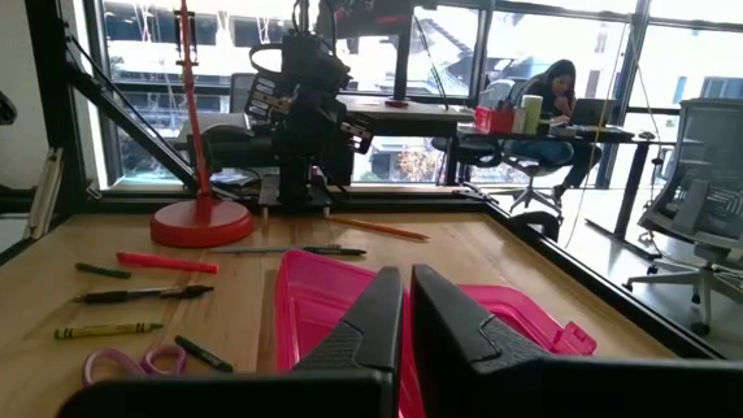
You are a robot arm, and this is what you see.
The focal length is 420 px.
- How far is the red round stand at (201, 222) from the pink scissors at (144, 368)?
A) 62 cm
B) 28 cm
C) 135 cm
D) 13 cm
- B
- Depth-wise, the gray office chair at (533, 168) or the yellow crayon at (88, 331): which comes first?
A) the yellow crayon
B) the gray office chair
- A
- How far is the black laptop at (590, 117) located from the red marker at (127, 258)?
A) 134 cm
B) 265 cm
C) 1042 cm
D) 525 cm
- B
